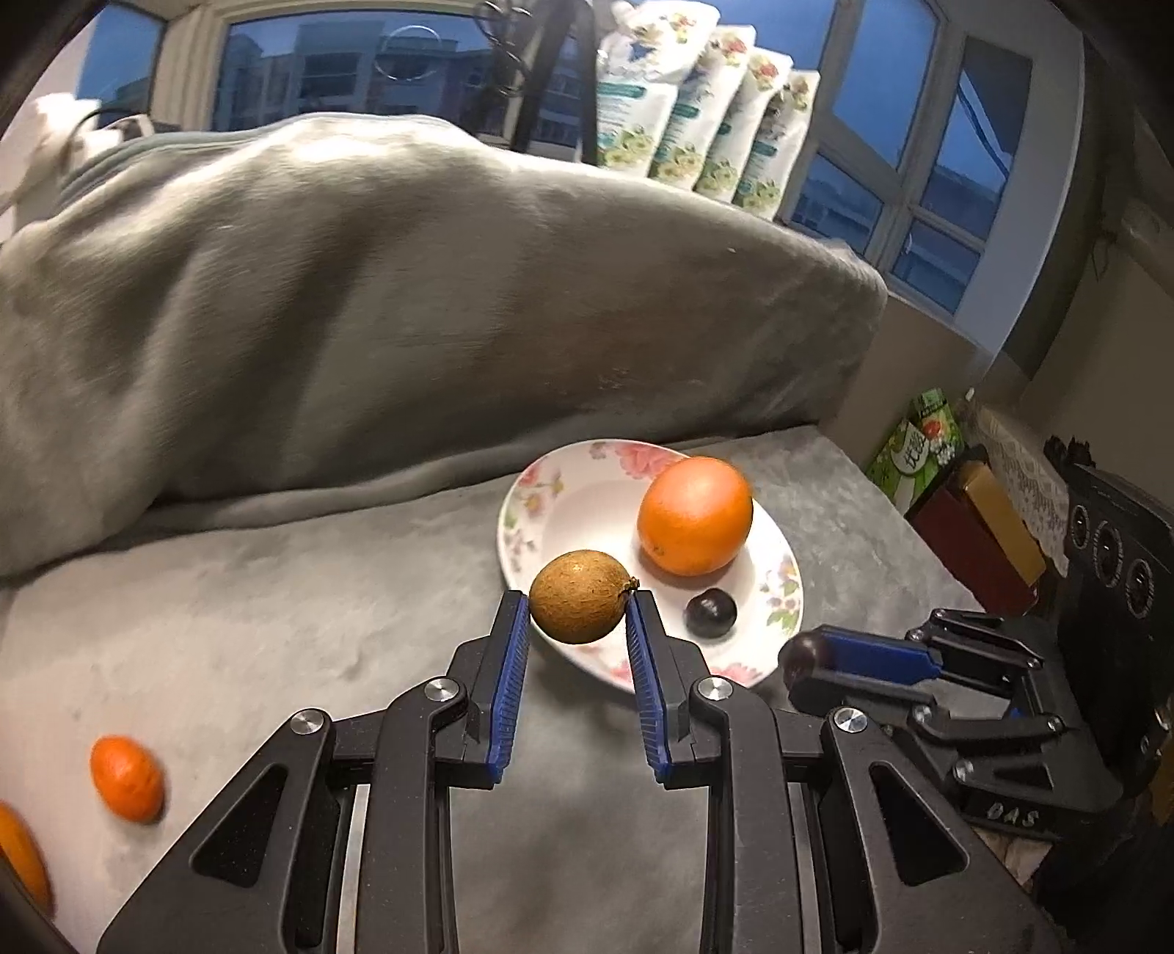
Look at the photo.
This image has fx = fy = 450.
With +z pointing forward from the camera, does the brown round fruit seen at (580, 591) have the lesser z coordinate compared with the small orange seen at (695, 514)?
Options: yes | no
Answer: yes
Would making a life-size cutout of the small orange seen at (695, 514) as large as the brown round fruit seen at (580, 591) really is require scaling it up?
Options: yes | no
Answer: no
